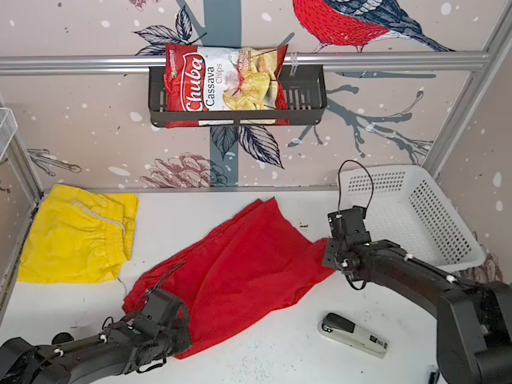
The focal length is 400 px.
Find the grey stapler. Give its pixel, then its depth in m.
(333, 326), 0.902 m
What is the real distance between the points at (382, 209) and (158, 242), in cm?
67.1
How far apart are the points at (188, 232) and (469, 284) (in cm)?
72.2
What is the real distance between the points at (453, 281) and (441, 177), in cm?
77.7
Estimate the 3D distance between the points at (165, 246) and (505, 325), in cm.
77.7
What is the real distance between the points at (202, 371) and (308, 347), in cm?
24.9
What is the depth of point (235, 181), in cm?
128.0
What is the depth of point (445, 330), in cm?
51.2
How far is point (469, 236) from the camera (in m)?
1.00
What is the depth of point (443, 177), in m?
1.20
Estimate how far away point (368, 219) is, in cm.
118.0
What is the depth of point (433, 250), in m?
1.10
